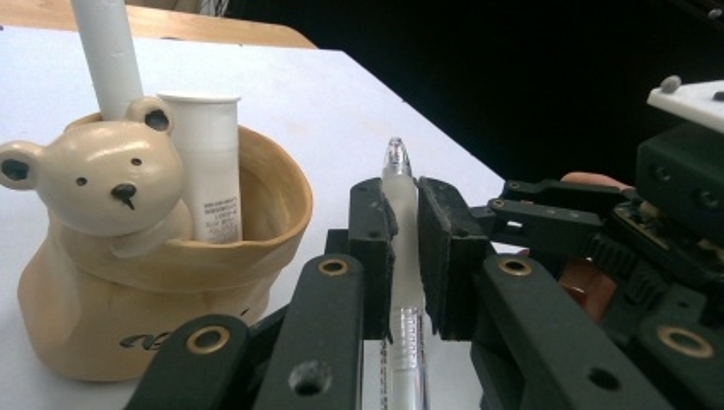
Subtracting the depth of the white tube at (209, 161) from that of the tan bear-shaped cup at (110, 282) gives -25 mm.
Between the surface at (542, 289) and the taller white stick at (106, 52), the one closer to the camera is the surface at (542, 289).
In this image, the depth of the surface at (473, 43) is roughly 1020 mm.
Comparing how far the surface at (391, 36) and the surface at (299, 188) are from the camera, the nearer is the surface at (299, 188).
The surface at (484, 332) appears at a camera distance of 75 mm.
